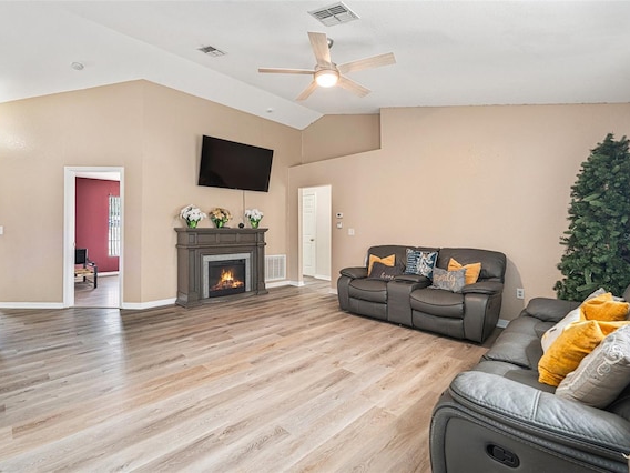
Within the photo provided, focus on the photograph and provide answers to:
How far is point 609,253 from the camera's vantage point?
3144mm

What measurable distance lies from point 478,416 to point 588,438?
0.33 m

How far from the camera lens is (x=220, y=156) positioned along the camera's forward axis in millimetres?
5674

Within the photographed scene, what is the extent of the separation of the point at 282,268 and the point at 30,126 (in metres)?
4.74

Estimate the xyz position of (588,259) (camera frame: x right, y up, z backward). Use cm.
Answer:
(269, -22, -332)

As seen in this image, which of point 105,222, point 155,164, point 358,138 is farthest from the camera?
point 105,222

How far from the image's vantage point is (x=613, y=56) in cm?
278

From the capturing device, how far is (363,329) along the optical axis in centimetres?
413

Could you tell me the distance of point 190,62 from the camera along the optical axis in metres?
4.53

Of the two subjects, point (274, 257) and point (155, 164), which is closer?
point (155, 164)

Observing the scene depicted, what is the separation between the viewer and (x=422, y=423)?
7.10 feet

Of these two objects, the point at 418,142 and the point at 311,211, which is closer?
the point at 418,142

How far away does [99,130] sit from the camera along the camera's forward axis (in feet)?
16.2

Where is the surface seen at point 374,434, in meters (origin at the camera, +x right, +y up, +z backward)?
(0.36, -1.22, -2.05)

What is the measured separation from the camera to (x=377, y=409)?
2.33m

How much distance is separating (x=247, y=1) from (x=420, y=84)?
7.44ft

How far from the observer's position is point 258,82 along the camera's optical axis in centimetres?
507

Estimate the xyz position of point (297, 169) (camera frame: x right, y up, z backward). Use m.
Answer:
(-0.36, 1.40, -6.91)

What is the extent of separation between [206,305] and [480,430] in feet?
14.9

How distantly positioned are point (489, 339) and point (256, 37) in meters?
4.26

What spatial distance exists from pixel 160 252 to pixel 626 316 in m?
5.34

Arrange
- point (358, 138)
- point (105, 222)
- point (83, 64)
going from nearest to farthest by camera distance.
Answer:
point (83, 64) < point (358, 138) < point (105, 222)

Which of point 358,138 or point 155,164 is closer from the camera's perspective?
point 155,164
